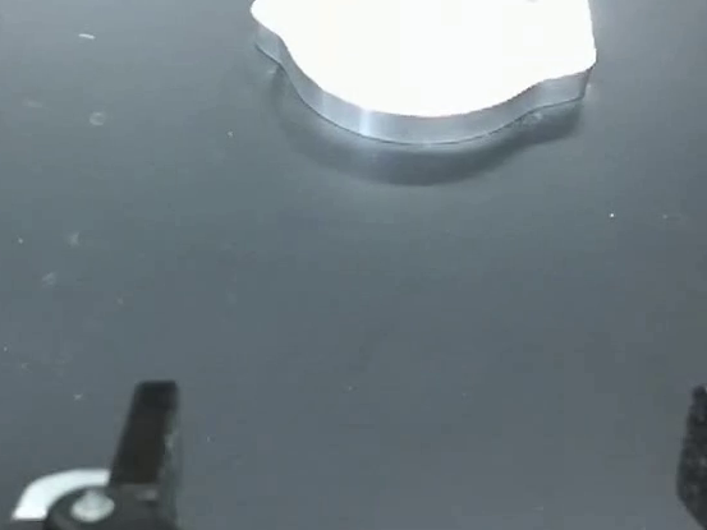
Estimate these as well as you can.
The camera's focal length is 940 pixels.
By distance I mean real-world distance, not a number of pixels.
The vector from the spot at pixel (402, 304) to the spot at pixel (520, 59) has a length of 17 cm.
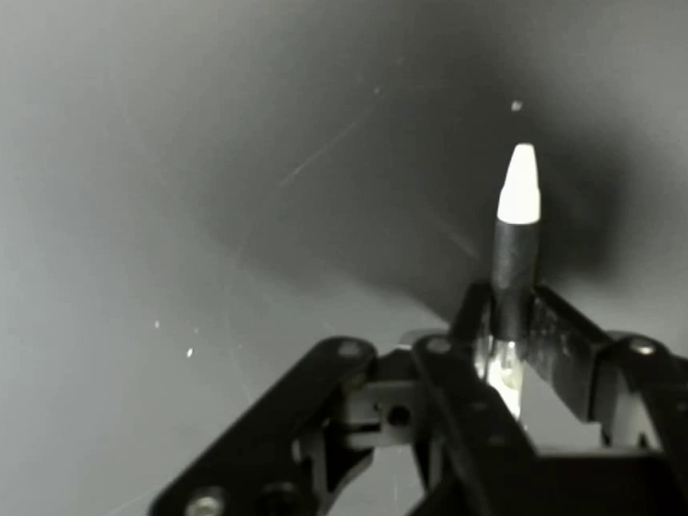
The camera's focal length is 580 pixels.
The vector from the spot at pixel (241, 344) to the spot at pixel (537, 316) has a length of 9 cm.
